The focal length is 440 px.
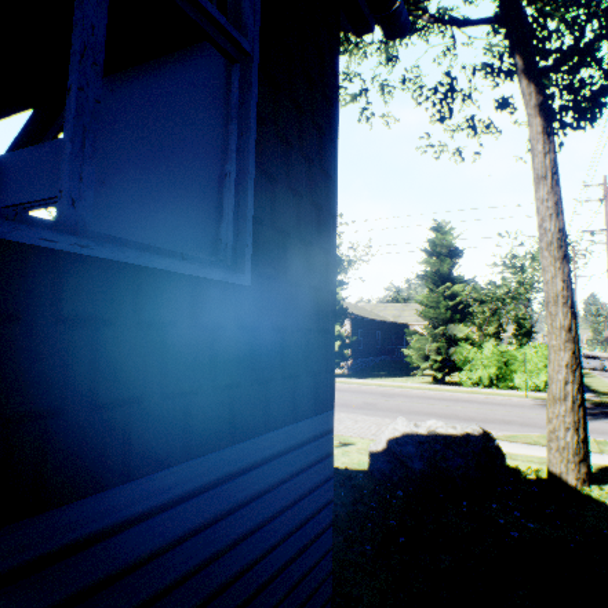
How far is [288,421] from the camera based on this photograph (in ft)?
8.94

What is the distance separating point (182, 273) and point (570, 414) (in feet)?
33.7

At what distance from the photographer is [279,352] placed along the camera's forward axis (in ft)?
8.61

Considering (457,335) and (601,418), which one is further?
(457,335)

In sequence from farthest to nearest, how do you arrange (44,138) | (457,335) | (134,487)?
(457,335), (44,138), (134,487)

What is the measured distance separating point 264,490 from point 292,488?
0.35 meters

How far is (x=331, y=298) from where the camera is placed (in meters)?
3.34

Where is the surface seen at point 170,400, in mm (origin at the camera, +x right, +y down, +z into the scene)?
(-554, 396, 1827)

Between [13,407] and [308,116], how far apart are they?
2.52 m

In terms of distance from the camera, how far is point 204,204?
12.5ft

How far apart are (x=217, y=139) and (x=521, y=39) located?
9.66 metres

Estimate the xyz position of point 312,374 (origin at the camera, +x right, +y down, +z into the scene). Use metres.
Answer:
(0.05, 0.48, 3.02)

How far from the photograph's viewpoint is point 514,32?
10013 millimetres

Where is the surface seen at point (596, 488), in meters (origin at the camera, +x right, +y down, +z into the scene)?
(6.08, 3.84, 9.48)

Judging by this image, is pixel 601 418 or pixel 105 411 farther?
pixel 601 418

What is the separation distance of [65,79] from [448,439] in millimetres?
9293

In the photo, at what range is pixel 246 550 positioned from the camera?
2.31m

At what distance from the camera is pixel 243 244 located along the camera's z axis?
2.31 meters

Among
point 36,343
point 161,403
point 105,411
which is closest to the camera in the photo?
point 36,343

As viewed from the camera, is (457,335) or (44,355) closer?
(44,355)

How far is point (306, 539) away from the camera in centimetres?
293

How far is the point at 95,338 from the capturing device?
151cm

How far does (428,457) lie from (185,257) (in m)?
8.50
